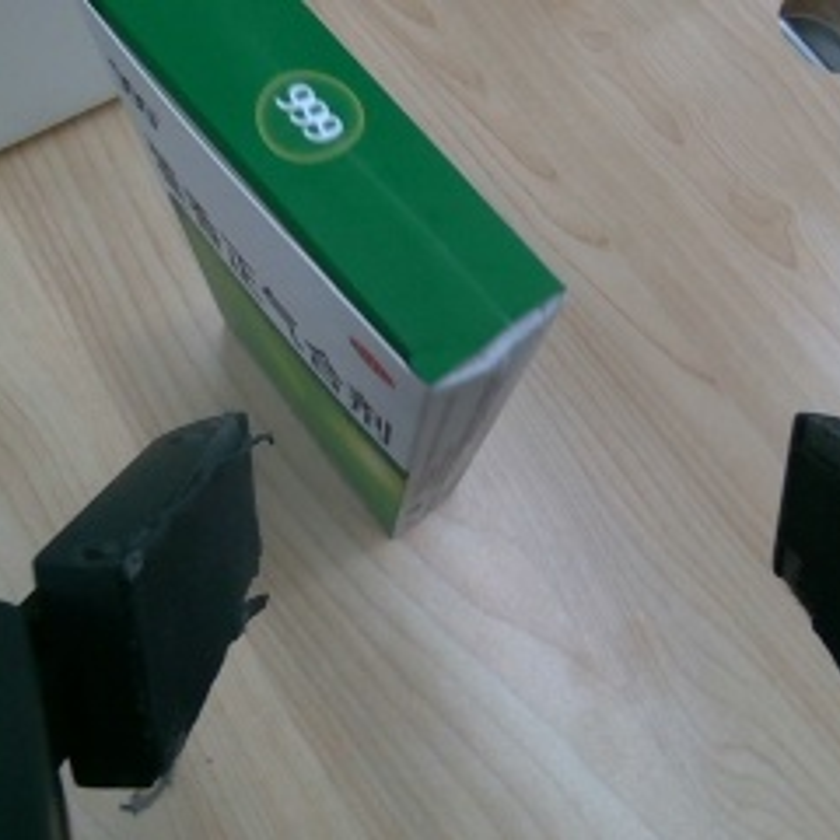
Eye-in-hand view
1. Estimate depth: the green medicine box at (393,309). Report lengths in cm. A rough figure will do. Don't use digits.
Eleven centimetres.
